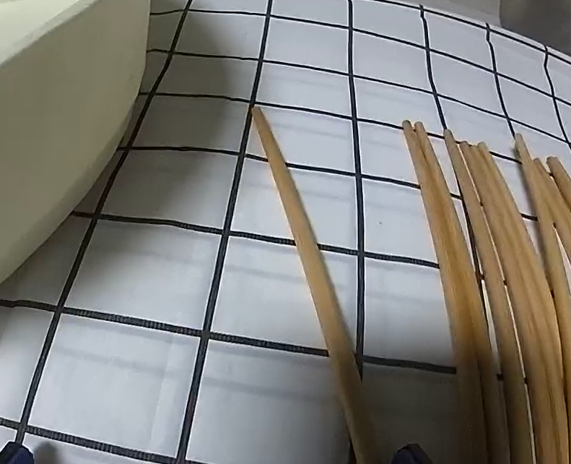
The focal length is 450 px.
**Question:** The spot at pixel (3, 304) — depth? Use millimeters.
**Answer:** ~122 mm

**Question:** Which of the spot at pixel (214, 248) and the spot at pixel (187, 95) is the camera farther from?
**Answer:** the spot at pixel (187, 95)

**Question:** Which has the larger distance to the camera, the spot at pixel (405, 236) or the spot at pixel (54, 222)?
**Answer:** the spot at pixel (405, 236)

